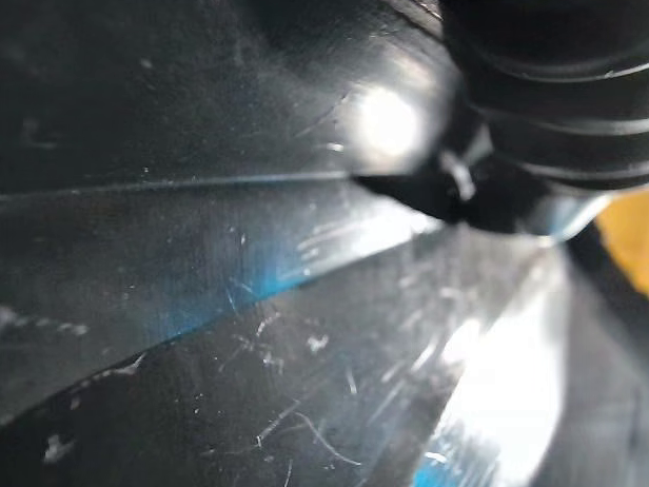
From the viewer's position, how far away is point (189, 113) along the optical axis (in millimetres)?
68

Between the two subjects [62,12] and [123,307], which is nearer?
[62,12]

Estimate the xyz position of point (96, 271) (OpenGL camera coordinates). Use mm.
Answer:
(-45, -6, -65)

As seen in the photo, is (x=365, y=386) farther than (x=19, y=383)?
Yes

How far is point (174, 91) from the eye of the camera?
63mm

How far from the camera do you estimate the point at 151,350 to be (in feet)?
0.227

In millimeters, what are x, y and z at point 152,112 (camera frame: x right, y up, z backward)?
(-33, 25, -63)

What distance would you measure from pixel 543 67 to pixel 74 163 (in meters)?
0.091

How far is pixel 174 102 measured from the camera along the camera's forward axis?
6.5cm

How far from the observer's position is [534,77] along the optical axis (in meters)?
0.065

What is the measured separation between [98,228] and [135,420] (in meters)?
0.039

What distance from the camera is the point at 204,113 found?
0.070 metres

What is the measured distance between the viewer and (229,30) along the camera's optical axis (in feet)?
0.221

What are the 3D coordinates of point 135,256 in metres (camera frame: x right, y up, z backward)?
(-0.040, -0.003, -0.069)

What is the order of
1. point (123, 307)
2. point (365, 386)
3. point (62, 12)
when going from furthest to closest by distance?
point (365, 386) > point (123, 307) > point (62, 12)

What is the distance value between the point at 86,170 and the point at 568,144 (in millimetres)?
115

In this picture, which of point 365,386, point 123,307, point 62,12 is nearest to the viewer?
point 62,12

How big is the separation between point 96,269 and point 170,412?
0.110ft

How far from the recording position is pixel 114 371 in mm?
65

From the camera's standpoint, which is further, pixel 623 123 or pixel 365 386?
pixel 365 386

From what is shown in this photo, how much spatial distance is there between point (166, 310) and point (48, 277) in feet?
0.070

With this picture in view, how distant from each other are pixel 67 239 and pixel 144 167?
21mm

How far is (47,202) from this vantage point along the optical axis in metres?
0.062
